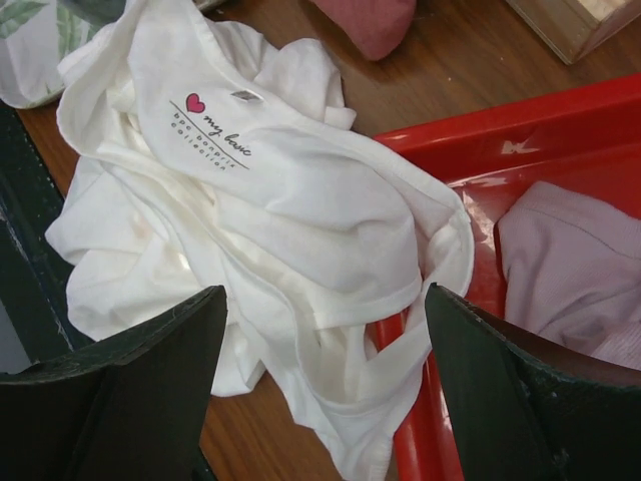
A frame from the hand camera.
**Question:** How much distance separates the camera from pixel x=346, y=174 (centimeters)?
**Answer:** 22.0 cm.

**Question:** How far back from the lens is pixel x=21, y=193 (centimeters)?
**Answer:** 38.7 cm.

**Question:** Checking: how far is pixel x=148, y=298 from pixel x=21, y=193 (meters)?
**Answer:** 0.220 m.

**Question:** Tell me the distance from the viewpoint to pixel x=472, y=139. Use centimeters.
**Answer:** 21.0 cm.

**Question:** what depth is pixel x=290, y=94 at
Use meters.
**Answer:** 0.282 m.

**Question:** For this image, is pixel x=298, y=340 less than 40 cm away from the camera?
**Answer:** Yes.

